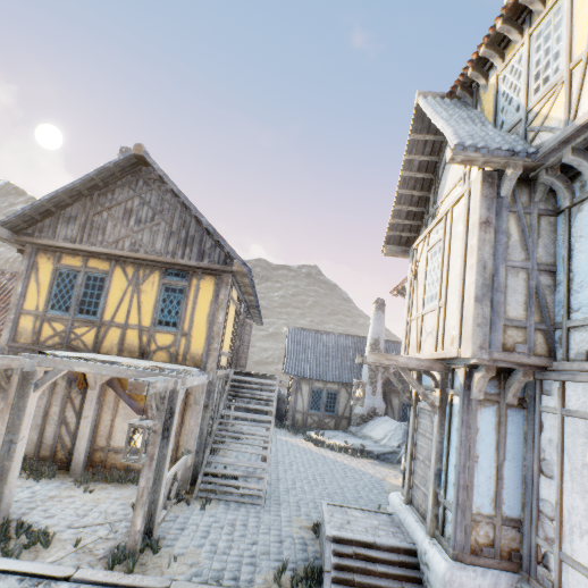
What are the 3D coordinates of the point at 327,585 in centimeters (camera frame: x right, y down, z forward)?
(51, 453, 547)

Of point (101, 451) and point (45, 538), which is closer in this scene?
point (45, 538)

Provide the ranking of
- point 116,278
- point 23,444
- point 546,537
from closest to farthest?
point 546,537 < point 23,444 < point 116,278

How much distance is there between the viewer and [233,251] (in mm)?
9773

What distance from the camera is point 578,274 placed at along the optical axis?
5.12m

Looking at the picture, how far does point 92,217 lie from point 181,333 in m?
4.18

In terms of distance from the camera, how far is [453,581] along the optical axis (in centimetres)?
505

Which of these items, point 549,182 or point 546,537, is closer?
point 546,537

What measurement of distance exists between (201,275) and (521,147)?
805 cm

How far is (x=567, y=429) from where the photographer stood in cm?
485

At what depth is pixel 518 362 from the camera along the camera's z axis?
5.24 meters

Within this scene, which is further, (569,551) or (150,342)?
(150,342)

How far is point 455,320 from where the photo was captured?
20.0 feet

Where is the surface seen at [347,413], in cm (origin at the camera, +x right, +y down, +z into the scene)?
(311, 700, 2086)

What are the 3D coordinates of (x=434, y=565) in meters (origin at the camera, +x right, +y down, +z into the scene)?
(2.11, 4.12, 5.36)

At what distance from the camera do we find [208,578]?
563 cm

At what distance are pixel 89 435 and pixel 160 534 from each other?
377 centimetres

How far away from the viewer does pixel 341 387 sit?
21116 millimetres

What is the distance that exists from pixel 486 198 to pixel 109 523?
901 cm

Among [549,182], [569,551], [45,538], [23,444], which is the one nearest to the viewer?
[569,551]

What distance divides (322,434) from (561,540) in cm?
1386

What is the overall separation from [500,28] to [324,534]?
9.62 meters

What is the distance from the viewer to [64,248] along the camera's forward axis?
1027 centimetres
